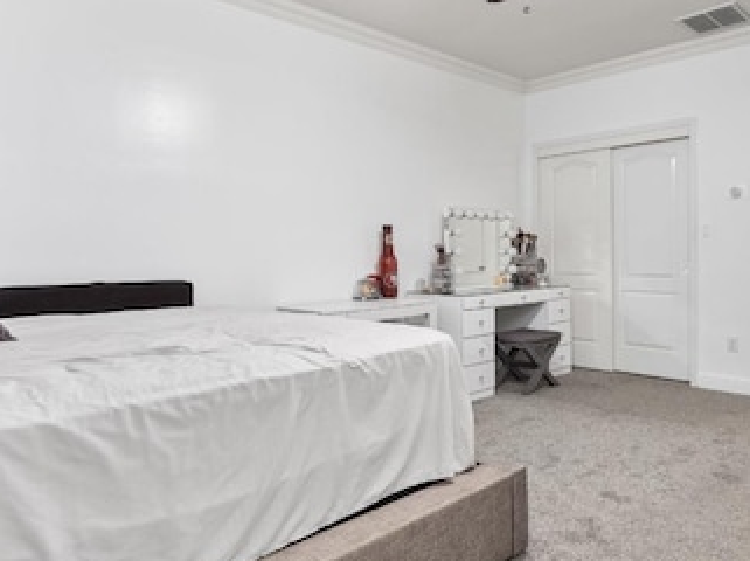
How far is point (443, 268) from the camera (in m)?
4.730
